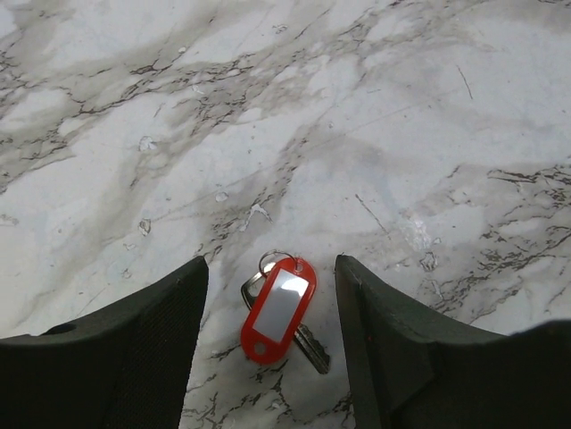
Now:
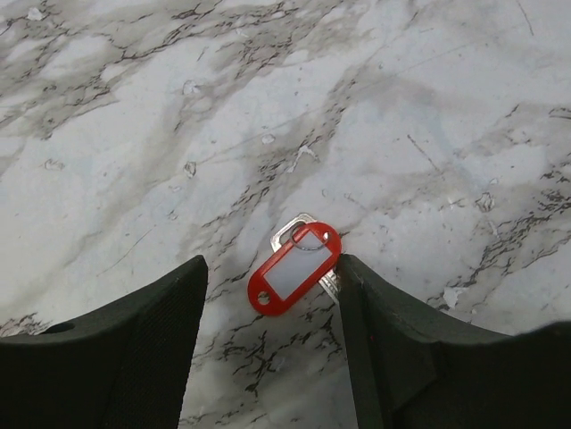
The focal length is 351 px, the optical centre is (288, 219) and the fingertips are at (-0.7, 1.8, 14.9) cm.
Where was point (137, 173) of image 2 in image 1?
[92, 230]
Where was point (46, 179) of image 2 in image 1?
[0, 235]
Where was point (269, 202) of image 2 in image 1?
[222, 261]
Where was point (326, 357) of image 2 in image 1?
[275, 419]
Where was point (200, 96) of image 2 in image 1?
[156, 152]
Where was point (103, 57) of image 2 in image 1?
[61, 111]
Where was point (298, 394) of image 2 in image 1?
out of view
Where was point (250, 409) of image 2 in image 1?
out of view
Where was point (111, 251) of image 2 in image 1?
[64, 310]
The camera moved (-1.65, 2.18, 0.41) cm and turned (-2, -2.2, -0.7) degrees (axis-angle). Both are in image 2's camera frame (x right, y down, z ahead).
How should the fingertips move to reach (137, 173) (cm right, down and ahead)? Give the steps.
In image 1: (92, 230)
Lens distortion: small
With the camera's turn undone = (92, 230) rotated by (2, 2.2, 0.7) degrees = (109, 215)
Parallax in y = 215 - 173 = 42 px
Pixels from centre = 215 - 219 = -4 px
Depth = (focal length × move down - pixels from centre × move ahead) / parallax = (351 × 2.18 - (-4) × 0.41) / 42 = (765.18 - (-1.64)) / 42 = 766.82 / 42 = 18.3 cm
Right of the camera = (x - centre x) × depth / focal length = (137 - 288) × 18.3 / 351 = -7.9 cm
Down from the camera = (y - centre y) × depth / focal length = (173 - 219) × 18.3 / 351 = -2.4 cm
Offset = (right, down, depth) - fingertips = (-7.9, -2.4, 18.3) - (-0.7, 1.8, 14.9) = (-7.2, -4.2, 3.4) cm
Between the fingers? no
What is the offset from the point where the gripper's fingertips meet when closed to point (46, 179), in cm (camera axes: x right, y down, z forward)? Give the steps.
In image 1: (0, 235)
Lens distortion: small
With the camera's turn undone = (0, 235) rotated by (2, 2.2, 0.7) degrees = (22, 219)
Parallax in y = 219 - 179 = 40 px
Pixels from centre = 219 - 219 = 0 px
Depth = (focal length × move down - pixels from centre × move ahead) / parallax = (351 × 2.18 - 0 × 0.41) / 40 = (765.18 - 0) / 40 = 765.18 / 40 = 19.1 cm
Right of the camera ≈ -13.4 cm
Down from the camera ≈ -2.2 cm
Offset = (right, down, depth) - fingertips = (-13.4, -2.2, 19.1) - (-0.7, 1.8, 14.9) = (-12.7, -4.0, 4.2) cm
Between the fingers? no
